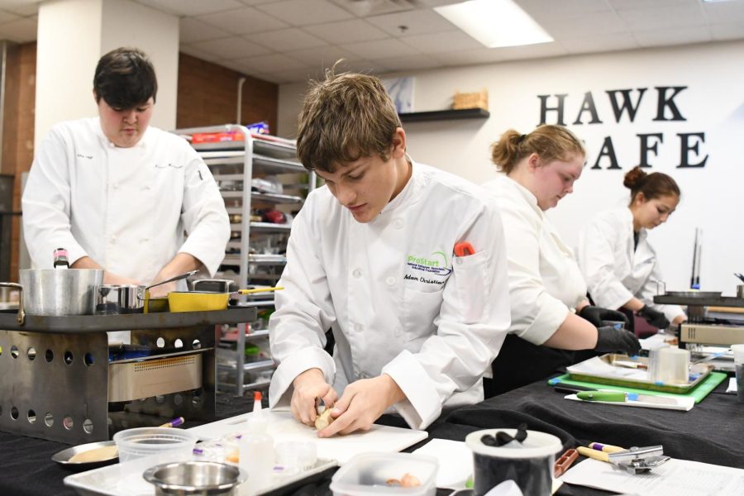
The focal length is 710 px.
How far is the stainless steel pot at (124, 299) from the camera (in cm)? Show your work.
Opposite edges: (97, 299), (145, 299)
True size ≈ 9.6 cm
Size in the image = 145 − 97 = 48 px
Depth = focal length × true size ÷ size in the image = 710 × 9.6 ÷ 48 = 142.0 cm
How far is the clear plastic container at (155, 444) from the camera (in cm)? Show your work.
Opposite edges: (116, 446), (197, 439)
True size ≈ 12.6 cm
Size in the image = √((197 − 116)² + (446 − 439)²) = 81 px
Depth = focal length × true size ÷ size in the image = 710 × 12.6 ÷ 81 = 110.4 cm
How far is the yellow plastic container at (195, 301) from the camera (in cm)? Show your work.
Opposite edges: (168, 301), (228, 301)
True size ≈ 13.2 cm
Size in the image = 228 − 168 = 60 px
Depth = focal length × true size ÷ size in the image = 710 × 13.2 ÷ 60 = 156.2 cm
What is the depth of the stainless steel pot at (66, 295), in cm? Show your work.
Opposite edges: (20, 283), (102, 283)
True size ≈ 15.9 cm
Size in the image = 102 − 20 = 82 px
Depth = focal length × true size ÷ size in the image = 710 × 15.9 ÷ 82 = 137.7 cm
